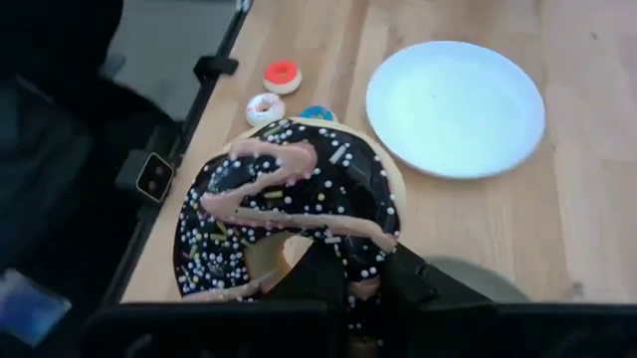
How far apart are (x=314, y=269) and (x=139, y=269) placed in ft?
1.050

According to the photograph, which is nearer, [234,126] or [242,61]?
[234,126]

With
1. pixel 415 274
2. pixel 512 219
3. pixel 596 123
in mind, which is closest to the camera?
pixel 415 274

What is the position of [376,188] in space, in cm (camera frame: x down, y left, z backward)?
(0.2, -1.4, -8.2)

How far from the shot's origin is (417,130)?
1.188 feet

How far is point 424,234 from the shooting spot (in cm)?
31.8

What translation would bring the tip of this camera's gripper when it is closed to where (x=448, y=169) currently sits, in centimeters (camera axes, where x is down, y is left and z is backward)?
(-3.0, -12.1, -22.2)

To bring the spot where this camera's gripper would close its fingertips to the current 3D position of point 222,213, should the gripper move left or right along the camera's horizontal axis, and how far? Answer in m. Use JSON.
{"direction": "left", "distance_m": 0.038}

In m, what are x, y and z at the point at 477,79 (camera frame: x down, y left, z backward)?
(-0.123, -0.188, -0.384)

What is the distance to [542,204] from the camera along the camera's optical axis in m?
0.322

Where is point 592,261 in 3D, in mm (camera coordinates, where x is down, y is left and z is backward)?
(74, -253, -295)

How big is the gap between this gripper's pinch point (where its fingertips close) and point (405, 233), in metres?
0.226

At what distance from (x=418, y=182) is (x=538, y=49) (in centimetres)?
25.6

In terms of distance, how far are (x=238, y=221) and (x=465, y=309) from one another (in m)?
0.064

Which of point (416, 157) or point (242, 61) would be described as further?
point (242, 61)

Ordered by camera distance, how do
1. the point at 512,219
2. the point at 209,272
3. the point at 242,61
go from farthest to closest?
the point at 242,61 → the point at 512,219 → the point at 209,272

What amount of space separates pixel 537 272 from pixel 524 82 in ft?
0.701

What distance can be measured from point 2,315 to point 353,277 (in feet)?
1.475

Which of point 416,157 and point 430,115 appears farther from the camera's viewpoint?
point 430,115

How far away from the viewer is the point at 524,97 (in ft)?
1.182

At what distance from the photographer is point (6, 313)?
1.124ft

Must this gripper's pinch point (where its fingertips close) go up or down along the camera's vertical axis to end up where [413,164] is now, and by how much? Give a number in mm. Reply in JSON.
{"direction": "up", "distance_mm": 36}

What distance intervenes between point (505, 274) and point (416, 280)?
0.930 ft

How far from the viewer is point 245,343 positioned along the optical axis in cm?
3.6

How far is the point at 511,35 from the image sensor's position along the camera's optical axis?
0.424 metres

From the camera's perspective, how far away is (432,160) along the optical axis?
0.338m

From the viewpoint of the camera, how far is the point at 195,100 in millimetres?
419
